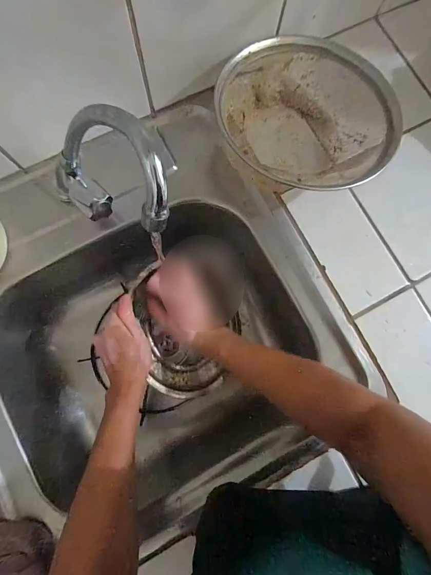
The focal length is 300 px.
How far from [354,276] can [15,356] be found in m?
0.49

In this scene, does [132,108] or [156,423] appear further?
[156,423]

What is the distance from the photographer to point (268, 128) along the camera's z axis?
1.452ft

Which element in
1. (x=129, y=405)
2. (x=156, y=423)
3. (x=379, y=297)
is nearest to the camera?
(x=129, y=405)

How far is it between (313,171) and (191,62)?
0.23 metres

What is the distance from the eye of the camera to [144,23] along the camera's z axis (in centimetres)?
35.0

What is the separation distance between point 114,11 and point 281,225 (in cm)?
32.6

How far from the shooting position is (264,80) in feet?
1.43

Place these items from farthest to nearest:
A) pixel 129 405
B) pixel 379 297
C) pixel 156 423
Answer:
pixel 156 423
pixel 379 297
pixel 129 405

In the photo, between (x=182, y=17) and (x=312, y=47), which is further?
(x=312, y=47)

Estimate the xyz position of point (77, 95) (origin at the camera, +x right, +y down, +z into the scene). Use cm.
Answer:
(-18.5, -25.6, 39.9)

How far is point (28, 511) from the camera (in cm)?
35.5

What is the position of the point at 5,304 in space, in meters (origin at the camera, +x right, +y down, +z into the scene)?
(-0.293, 0.024, 0.417)

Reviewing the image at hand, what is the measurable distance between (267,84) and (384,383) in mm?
452

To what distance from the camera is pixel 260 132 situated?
44.0 cm

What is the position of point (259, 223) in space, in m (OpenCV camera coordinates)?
(0.064, -0.094, 0.437)

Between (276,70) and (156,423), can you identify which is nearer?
(276,70)

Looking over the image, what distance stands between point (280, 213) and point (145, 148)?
0.26m

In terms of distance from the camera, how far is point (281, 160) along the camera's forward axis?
0.44m

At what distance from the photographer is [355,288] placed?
0.42m

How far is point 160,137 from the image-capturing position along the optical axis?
0.44 metres

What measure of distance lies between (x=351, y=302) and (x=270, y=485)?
10.18 inches

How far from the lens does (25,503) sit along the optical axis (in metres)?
0.36
